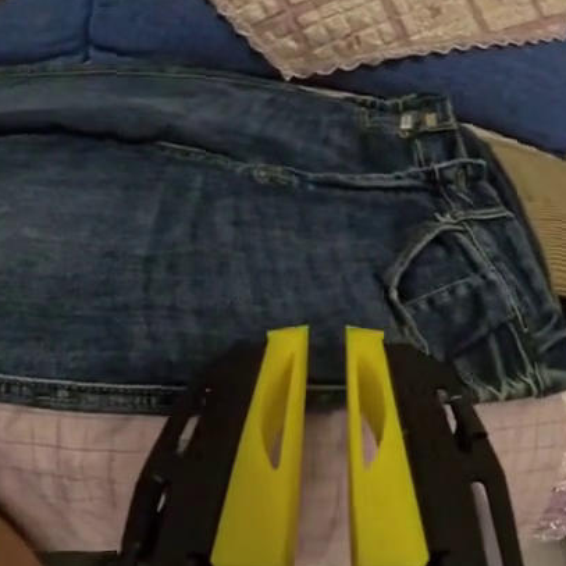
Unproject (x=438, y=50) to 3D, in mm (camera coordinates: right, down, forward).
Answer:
(361, -586, 835)

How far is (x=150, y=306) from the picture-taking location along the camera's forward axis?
0.36 metres

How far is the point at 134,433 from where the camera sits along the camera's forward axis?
0.994 ft

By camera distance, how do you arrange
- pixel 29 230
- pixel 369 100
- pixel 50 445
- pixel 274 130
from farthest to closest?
pixel 369 100, pixel 274 130, pixel 29 230, pixel 50 445

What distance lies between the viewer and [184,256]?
0.41m

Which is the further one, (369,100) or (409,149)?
(369,100)

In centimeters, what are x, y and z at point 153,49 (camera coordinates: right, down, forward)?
(-33.2, -58.1, 87.4)

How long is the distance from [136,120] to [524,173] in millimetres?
634

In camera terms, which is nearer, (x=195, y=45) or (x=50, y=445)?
(x=50, y=445)

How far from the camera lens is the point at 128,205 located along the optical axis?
0.46 m

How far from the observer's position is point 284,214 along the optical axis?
48.3cm

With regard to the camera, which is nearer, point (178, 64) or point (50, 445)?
point (50, 445)

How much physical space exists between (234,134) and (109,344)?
1.299 feet

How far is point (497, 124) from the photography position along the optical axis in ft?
3.21

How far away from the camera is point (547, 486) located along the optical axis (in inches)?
13.94

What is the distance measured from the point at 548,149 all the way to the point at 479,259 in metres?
0.96

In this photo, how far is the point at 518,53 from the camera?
2.755 ft

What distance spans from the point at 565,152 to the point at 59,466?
1494 millimetres

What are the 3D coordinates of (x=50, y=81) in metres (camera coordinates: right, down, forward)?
(-0.521, -0.452, 0.741)

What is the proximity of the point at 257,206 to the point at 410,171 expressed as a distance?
22.7cm

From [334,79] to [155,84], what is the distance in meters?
0.42

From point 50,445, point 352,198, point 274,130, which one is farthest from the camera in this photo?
point 274,130

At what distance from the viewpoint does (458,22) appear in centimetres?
80.5
